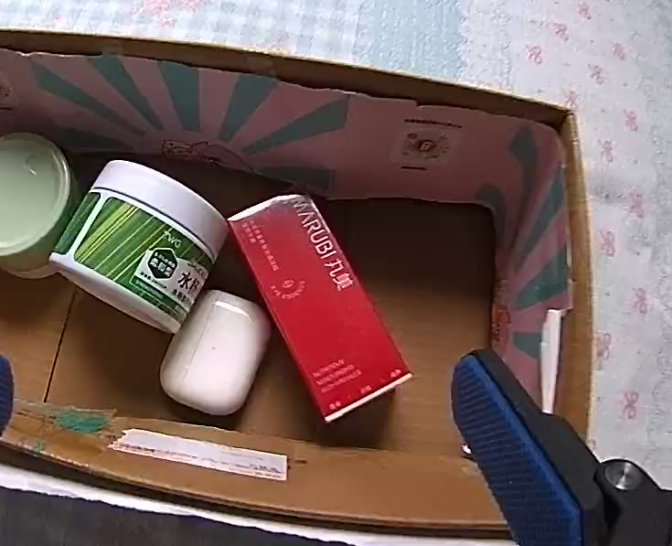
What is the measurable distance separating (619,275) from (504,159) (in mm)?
120

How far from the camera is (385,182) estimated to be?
0.946ft

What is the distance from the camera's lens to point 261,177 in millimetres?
297

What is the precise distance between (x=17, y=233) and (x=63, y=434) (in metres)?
0.113

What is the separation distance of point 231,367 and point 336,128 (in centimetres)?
11.9

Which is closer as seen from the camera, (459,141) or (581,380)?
(581,380)

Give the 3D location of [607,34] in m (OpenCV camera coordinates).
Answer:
(0.214, -0.167, 0.361)

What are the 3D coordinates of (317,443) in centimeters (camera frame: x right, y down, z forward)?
(-0.7, 8.6, 27.4)

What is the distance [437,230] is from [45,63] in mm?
220

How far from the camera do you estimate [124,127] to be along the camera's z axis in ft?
0.869

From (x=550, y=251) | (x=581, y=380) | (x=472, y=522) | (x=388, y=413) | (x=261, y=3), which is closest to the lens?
(x=472, y=522)

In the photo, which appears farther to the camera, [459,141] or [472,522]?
[459,141]

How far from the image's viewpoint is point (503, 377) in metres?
0.110

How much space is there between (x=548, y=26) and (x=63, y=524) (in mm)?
439

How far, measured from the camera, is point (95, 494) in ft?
0.501

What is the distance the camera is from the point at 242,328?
0.257 m

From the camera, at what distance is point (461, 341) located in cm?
29.3

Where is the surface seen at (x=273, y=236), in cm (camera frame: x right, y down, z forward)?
(-2.8, -1.6, 25.0)

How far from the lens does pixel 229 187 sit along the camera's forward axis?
0.970 ft

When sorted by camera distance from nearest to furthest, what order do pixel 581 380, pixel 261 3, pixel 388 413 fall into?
pixel 581 380 < pixel 388 413 < pixel 261 3

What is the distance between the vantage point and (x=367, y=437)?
276 millimetres

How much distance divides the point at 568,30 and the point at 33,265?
383mm

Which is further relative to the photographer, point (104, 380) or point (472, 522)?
point (104, 380)
